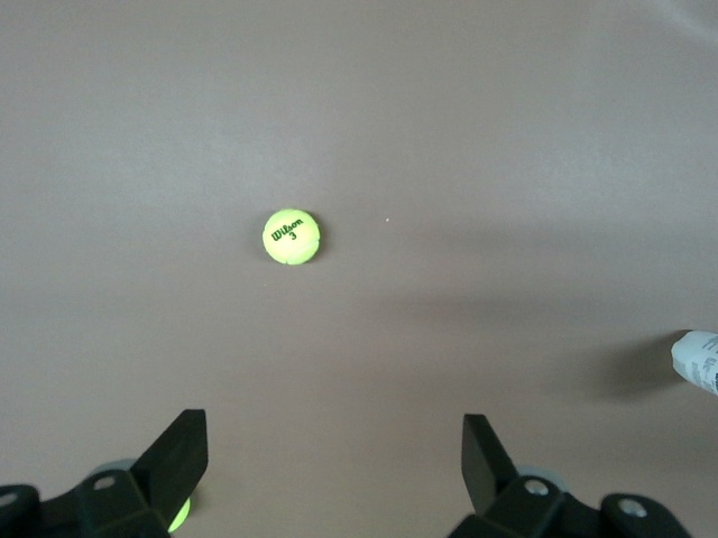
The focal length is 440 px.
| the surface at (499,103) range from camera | 549 mm. |
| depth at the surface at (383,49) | 537 mm. |
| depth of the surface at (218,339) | 595 mm. |
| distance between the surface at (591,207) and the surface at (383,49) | 339 mm. |
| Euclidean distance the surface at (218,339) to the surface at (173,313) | 70 mm. |
